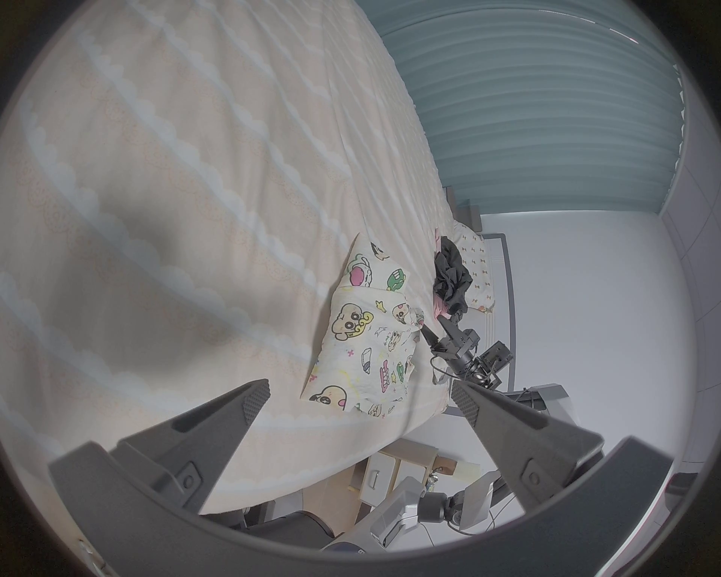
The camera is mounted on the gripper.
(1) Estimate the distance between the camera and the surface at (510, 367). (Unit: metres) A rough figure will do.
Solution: 1.06 m.
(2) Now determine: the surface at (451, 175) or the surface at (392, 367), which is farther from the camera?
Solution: The surface at (451, 175).
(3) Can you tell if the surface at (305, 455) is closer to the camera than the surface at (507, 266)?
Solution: Yes.
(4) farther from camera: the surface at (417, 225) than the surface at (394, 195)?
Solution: Yes.
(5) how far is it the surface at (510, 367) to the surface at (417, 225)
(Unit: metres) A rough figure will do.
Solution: 1.21 m.
